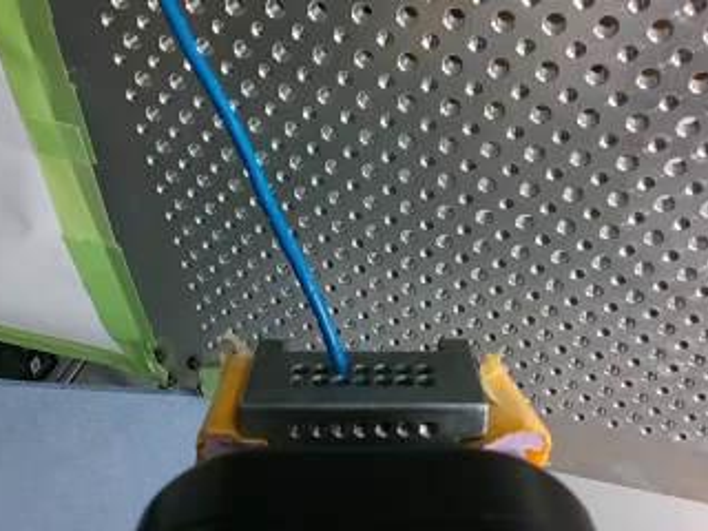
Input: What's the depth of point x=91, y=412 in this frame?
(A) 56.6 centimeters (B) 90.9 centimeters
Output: A
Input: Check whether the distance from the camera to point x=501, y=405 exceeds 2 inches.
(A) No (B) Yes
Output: B
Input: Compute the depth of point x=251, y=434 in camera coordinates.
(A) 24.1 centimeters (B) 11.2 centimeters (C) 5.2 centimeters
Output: B
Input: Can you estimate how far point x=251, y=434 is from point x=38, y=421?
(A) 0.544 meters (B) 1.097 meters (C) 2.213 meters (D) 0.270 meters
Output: A
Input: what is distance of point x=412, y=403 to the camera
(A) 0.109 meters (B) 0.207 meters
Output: A
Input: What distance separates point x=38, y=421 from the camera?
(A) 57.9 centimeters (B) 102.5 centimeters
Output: A
